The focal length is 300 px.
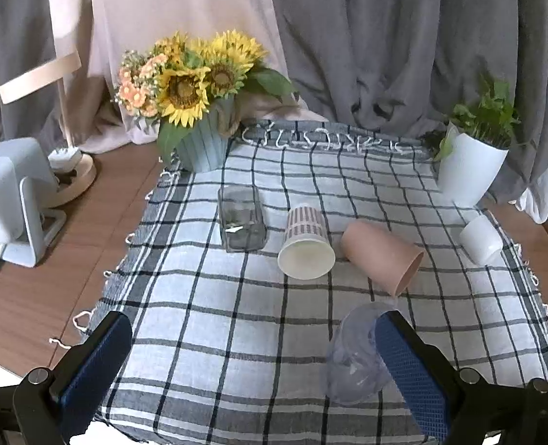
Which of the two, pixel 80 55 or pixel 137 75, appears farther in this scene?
pixel 80 55

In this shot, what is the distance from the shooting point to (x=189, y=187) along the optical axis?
1.798 ft

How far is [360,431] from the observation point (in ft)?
0.821

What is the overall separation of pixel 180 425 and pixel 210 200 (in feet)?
1.228

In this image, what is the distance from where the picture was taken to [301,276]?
1.317 ft

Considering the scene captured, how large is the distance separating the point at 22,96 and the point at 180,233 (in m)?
0.395

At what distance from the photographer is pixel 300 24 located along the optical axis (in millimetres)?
516

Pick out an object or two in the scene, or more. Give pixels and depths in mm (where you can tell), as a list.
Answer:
- blue vase (204, 142): 538 mm
- checked cloth (208, 336): 333 mm
- glass tumbler (241, 218)
- striped paper cup (305, 237): 366 mm

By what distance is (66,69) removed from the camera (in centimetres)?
40.0

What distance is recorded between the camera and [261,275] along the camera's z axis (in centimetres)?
40.6

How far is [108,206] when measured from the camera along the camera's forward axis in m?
0.511

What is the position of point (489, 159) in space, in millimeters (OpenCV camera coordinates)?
(411, -122, 449)

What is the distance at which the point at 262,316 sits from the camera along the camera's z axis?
359 millimetres

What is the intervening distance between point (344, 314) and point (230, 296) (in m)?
0.150

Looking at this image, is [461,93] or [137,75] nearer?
[137,75]

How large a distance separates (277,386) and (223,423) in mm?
73

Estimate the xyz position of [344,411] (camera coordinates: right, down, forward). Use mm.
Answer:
(80, 203, 269)

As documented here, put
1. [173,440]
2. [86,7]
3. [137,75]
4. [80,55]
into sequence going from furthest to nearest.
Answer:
[80,55] > [86,7] > [137,75] > [173,440]
